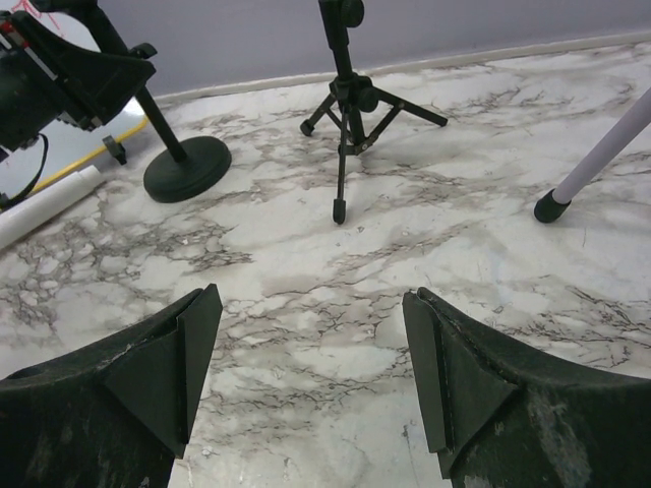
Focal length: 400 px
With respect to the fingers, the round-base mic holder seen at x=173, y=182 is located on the left.
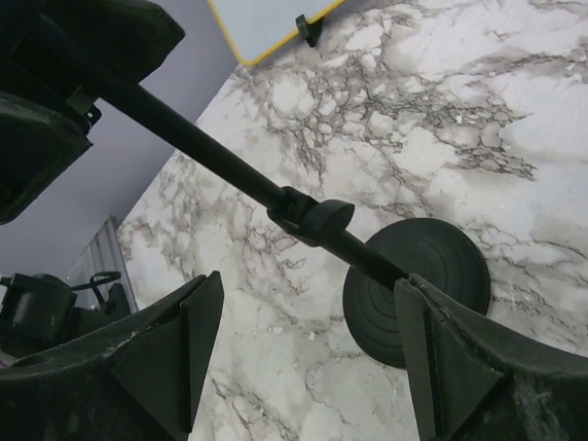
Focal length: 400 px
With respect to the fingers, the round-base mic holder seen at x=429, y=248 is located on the right.
